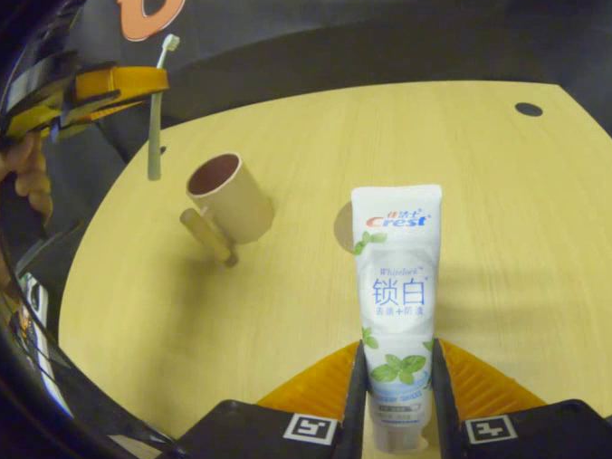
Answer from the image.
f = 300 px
[request] How far does the camera sit from the beige cup at (231,195), in m? Number only.
[reply] 0.318
[request] How far does the camera sit from the white toothpaste tube at (397,273), in m? Number only.
[reply] 0.109
[request] How far does the camera sit from the brown coaster at (342,226), in m? Number only.
[reply] 0.340
